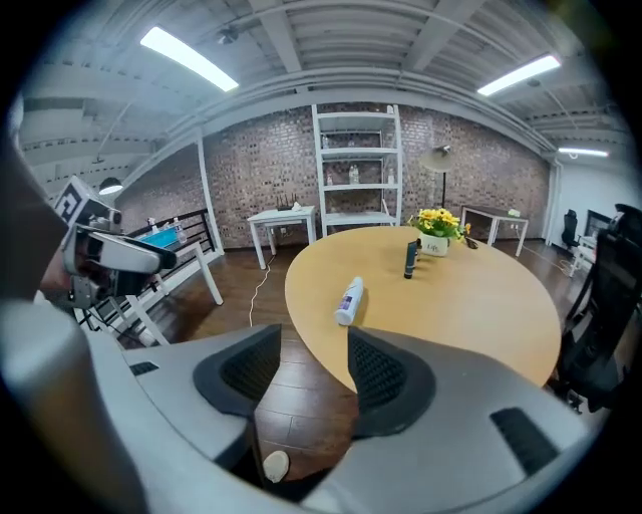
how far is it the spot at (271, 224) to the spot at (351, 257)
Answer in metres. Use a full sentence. Measured point to point, the spot at (271, 224) and the spot at (351, 257) are 1.552 metres apart.
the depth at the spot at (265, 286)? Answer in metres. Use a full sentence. Relative to the camera, the spot at (265, 286) sits at a depth of 1.749 metres.
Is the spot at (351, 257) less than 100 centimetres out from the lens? Yes.
